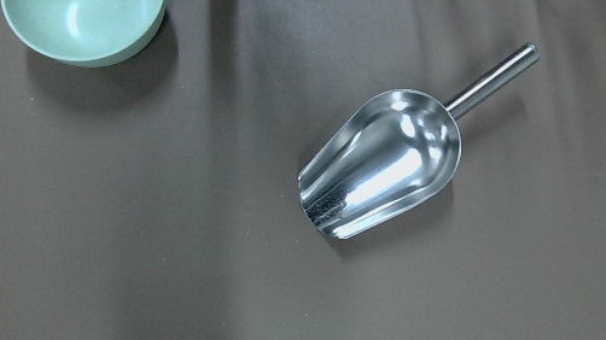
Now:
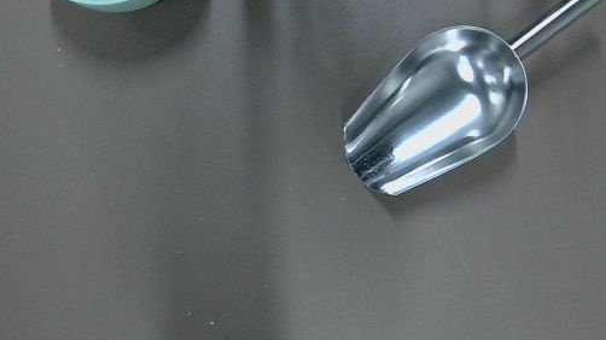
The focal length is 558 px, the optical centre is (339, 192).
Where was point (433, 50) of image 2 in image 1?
[380, 108]
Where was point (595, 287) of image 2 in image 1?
[525, 323]
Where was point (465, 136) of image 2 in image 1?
[408, 186]
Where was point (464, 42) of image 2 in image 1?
[406, 103]
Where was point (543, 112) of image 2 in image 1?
[477, 165]
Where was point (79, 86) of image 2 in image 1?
[50, 133]
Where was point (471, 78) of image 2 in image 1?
[413, 135]
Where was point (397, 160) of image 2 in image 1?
[347, 207]
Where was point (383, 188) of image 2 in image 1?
[334, 232]
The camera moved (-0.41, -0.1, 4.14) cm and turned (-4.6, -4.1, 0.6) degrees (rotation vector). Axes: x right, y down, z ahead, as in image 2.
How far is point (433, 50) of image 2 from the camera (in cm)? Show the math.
Same point in image 1: (380, 108)
Lens distortion: small
Corrected for the turn = (380, 108) rotated by (4.6, 4.1, -0.6) degrees = (420, 60)
Disparity in x = 420 - 433 = -13 px
Pixels from centre = 420 - 339 = 81 px
Depth = (focal length · move right - pixels from centre · move ahead) / disparity = (558 · (-0.41) - 81 · 4.14) / (-13) = (-228.78 - 335.34) / (-13) = -564.12 / (-13) = 43.4 cm
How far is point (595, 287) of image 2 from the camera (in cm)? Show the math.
Same point in image 1: (525, 323)
Lens distortion: small
Corrected for the turn = (525, 323) rotated by (4.6, 4.1, -0.6) degrees = (568, 277)
Disparity in x = 568 - 595 = -27 px
Pixels from centre = 568 - 339 = 229 px
Depth = (focal length · move right - pixels from centre · move ahead) / disparity = (558 · (-0.41) - 229 · 4.14) / (-27) = (-228.78 - 948.06) / (-27) = -1176.84 / (-27) = 43.6 cm
